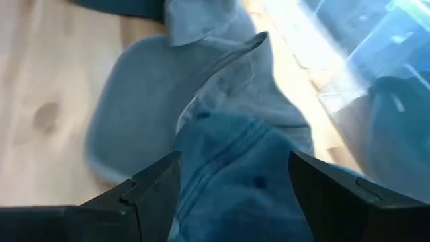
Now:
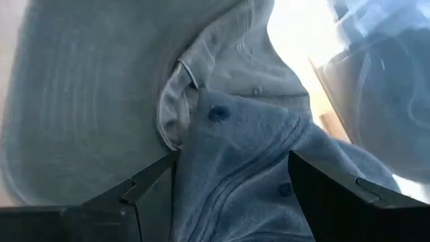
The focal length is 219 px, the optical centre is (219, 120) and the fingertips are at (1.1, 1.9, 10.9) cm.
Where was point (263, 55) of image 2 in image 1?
[270, 95]
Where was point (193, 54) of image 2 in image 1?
[205, 90]
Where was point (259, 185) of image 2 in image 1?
[239, 172]
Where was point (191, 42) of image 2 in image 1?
[204, 82]
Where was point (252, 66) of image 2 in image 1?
[259, 103]
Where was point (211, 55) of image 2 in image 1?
[220, 92]
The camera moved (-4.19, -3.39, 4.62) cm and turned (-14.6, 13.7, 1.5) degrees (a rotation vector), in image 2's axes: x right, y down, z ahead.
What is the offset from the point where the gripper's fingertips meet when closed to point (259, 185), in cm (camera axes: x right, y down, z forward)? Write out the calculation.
Same point in image 1: (239, 172)
Lens distortion: small
Corrected for the turn = (239, 172) rotated by (14.6, -13.7, -1.5) degrees = (187, 115)
Parallax in x = 187 - 259 = -72 px
Pixels from centre = 187 - 219 = -32 px
Depth = (focal length * move right - pixels from centre * move ahead) / parallax = (219 * (-4.19) - (-32) * 4.62) / (-72) = (-917.61 - (-147.84)) / (-72) = -769.77 / (-72) = 10.7 cm
Right of the camera = (x - centre x) * depth / focal length = (259 - 219) * 10.7 / 219 = 2.0 cm
Down from the camera = (y - centre y) * depth / focal length = (185 - 120) * 10.7 / 219 = 3.2 cm
From the fingertips = (right, down, depth) - fingertips = (2.0, 3.2, 10.7) - (1.1, 1.9, 10.9) = (0.9, 1.3, -0.2) cm
Between the fingers? maybe
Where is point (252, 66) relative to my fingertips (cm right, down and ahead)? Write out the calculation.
Same point in image 1: (259, 103)
Lens distortion: small
Corrected for the turn = (259, 103) rotated by (14.6, -13.7, -1.5) degrees = (205, 44)
Parallax in x = 205 - 252 = -47 px
Pixels from centre = 205 - 219 = -14 px
Depth = (focal length * move right - pixels from centre * move ahead) / parallax = (219 * (-4.19) - (-14) * 4.62) / (-47) = (-917.61 - (-64.68)) / (-47) = -852.93 / (-47) = 18.1 cm
Right of the camera = (x - centre x) * depth / focal length = (252 - 219) * 18.1 / 219 = 2.7 cm
Down from the camera = (y - centre y) * depth / focal length = (66 - 120) * 18.1 / 219 = -4.5 cm
From the fingertips = (right, down, depth) - fingertips = (2.7, -4.5, 18.1) - (1.1, 1.9, 10.9) = (1.6, -6.4, 7.2) cm
Between the fingers? no
